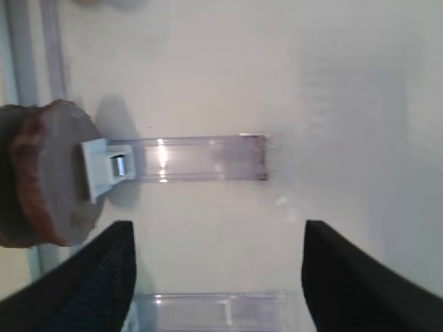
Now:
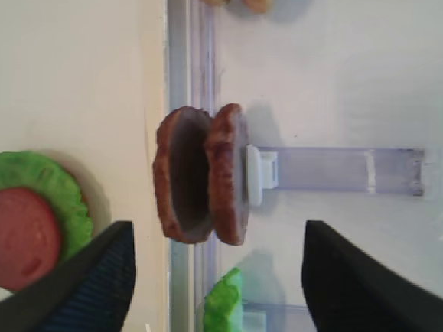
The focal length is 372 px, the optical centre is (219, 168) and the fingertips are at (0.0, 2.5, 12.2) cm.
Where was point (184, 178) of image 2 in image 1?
[5, 182]
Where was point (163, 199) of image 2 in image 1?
out of view
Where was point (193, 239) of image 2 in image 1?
[26, 243]
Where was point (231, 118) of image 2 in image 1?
[44, 119]
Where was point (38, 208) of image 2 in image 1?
out of view
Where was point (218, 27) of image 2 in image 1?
[61, 15]
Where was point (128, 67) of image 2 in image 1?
out of view
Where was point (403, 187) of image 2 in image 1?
[250, 172]
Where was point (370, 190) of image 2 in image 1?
[221, 178]
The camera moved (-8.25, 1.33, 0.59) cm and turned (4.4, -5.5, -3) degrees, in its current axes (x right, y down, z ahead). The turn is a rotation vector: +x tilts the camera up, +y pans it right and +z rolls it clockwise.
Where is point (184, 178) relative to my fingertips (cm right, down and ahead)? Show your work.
In image 1: (5, 182)
Lens distortion: small
Without the rotation = (5, 182) rotated by (-4.4, 5.5, 3) degrees = (48, 200)
Shift in x = 48 - 184 = -136 px
Pixels from centre = 48 - 219 = -171 px
Depth = (focal length · move right - pixels from centre · move ahead) / shift = (372 · (-8.25) - (-171) · 0.59) / (-136) = (-3069 - (-100.89)) / (-136) = -2968.11 / (-136) = 21.8 cm
Right of the camera = (x - centre x) · depth / focal length = (184 - 219) · 21.8 / 372 = -2.1 cm
Down from the camera = (y - centre y) · depth / focal length = (178 - 168) · 21.8 / 372 = 0.6 cm
From the fingertips = (right, down, depth) - fingertips = (-2.1, 0.6, 21.8) - (0.0, 2.5, 12.2) = (-2.1, -1.9, 9.6) cm
Between the fingers? no
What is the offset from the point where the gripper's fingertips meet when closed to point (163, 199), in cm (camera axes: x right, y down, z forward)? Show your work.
In image 1: out of view, so can't triangulate
Depth ≈ 20.9 cm
Right of the camera = (x - centre x) · depth / focal length = (163 - 219) · 20.9 / 372 = -3.1 cm
Down from the camera = (y - centre y) · depth / focal length = (199 - 168) · 20.9 / 372 = 1.7 cm
From the fingertips = (right, down, depth) - fingertips = (-3.1, 1.7, 20.9) - (0.0, 2.5, 12.2) = (-3.1, -0.8, 8.7) cm
Between the fingers? no
